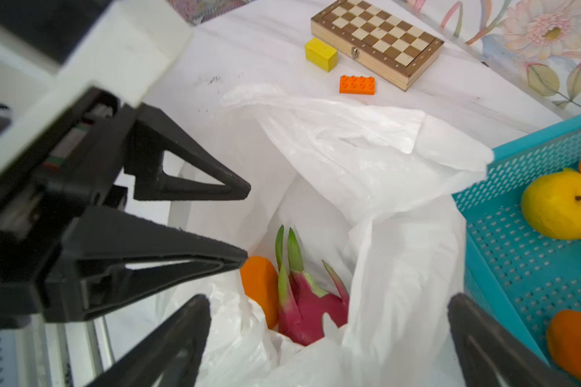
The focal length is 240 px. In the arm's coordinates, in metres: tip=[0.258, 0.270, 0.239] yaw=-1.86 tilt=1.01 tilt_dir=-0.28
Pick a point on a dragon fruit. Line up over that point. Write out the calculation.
Dragon fruit: pixel (307, 301)
Going straight down, the gripper lands at: (327, 318)
Error right in the picture ~ -0.020 m
Error up in the picture ~ 0.014 m
Picture right, in the arm's axes = (cos(yaw), sin(yaw)) = (cos(-1.86), sin(-1.86)) = (-0.285, -0.958)
Picture up, in the arm's axes = (-sin(yaw), cos(yaw)) = (0.958, -0.285)
Move = error right * picture right + error up * picture up = -0.020 * (-0.285, -0.958) + 0.014 * (0.958, -0.285) = (0.019, 0.015) m
New position = tip + move = (0.258, 0.270) + (0.019, 0.015) = (0.277, 0.285) m
Length of the move = sqrt(0.019**2 + 0.015**2) = 0.024 m
Lined up already (within 0.02 m)? 0.024 >= 0.02, so no
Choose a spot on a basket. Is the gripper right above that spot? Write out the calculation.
Basket: pixel (532, 275)
Going straight down, the gripper lands at: (327, 318)
Error right in the picture ~ 0.254 m
Error up in the picture ~ 0.042 m
Picture right, in the arm's axes = (cos(yaw), sin(yaw)) = (cos(-1.86), sin(-1.86)) = (-0.285, -0.958)
Picture up, in the arm's axes = (-sin(yaw), cos(yaw)) = (0.958, -0.285)
Move = error right * picture right + error up * picture up = 0.254 * (-0.285, -0.958) + 0.042 * (0.958, -0.285) = (-0.032, -0.255) m
New position = tip + move = (0.258, 0.270) + (-0.032, -0.255) = (0.226, 0.015) m
Length of the move = sqrt((-0.032)**2 + (-0.255)**2) = 0.257 m
Lined up (within 0.02 m)? 0.257 >= 0.02, so no
